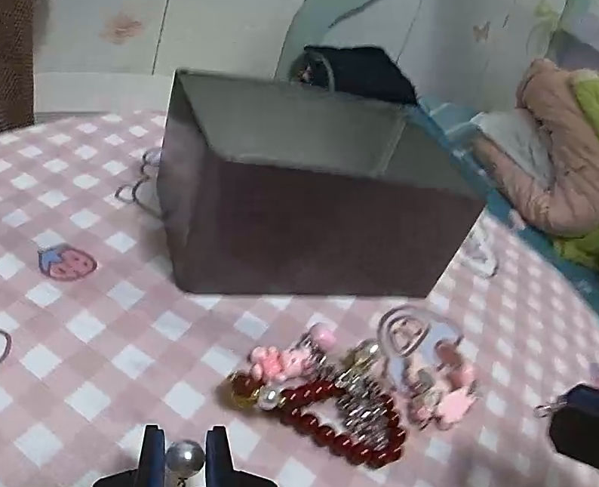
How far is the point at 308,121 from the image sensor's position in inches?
10.26

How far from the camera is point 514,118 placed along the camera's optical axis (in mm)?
1355

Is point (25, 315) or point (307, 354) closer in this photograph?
point (25, 315)

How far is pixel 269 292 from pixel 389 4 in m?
1.45

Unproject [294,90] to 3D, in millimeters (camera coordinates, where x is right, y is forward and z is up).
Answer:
(1, 245, 83)

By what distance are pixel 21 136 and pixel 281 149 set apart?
0.16m

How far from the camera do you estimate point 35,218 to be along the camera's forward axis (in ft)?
0.65

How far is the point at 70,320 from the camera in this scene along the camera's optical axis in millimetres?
160

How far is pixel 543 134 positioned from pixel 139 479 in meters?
1.48

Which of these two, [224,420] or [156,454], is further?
[224,420]

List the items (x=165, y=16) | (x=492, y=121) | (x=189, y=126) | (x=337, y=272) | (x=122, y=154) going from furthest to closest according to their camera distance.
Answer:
(x=492, y=121)
(x=165, y=16)
(x=122, y=154)
(x=337, y=272)
(x=189, y=126)

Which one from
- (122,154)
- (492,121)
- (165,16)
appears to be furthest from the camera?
(492,121)

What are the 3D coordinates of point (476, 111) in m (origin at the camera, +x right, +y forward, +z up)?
(0.737, 1.748, 0.548)

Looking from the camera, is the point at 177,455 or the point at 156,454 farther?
the point at 177,455

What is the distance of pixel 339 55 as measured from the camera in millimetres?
1252

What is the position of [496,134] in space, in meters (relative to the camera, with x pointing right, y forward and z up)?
(0.633, 1.348, 0.355)

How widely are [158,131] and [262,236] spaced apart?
0.522ft

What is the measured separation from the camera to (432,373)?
20.1 centimetres

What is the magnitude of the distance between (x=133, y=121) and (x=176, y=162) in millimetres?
125

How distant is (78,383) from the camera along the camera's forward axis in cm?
14.1

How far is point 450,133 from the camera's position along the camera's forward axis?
1.53 metres

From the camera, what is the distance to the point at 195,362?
16.6 centimetres

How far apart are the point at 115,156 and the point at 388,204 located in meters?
0.16
